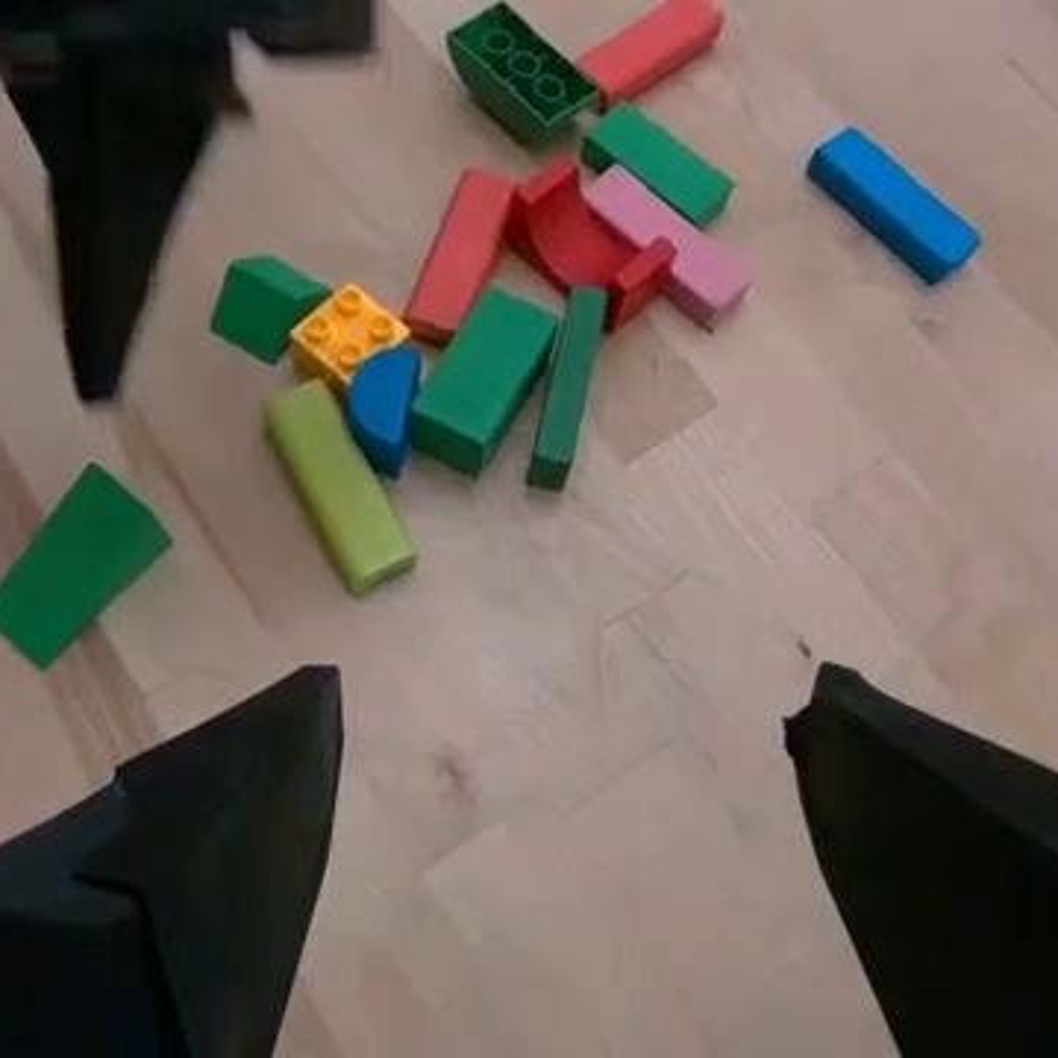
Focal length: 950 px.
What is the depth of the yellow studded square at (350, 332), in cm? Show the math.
Actual size: about 3.8 cm
Edge pixels: (304, 372), (382, 306)
Size in the image = sqrt((382 - 304)^2 + (372 - 306)^2) = 102 px
Depth = focal length * actual size / size in the image = 950 * 3.8 / 102 = 35.4 cm
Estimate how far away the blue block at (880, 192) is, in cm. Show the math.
Actual size: about 7.5 cm
Edge pixels: (826, 143), (959, 264)
Size in the image = sqrt((959 - 826)^2 + (264 - 143)^2) = 180 px
Depth = focal length * actual size / size in the image = 950 * 7.5 / 180 = 39.6 cm
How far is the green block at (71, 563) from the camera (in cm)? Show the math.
Actual size: about 6.4 cm
Edge pixels: (2, 634), (137, 498)
Size in the image = sqrt((137 - 2)^2 + (634 - 498)^2) = 192 px
Depth = focal length * actual size / size in the image = 950 * 6.4 / 192 = 31.7 cm
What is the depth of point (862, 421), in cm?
37.3
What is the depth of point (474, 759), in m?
0.316
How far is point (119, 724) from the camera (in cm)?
31.2
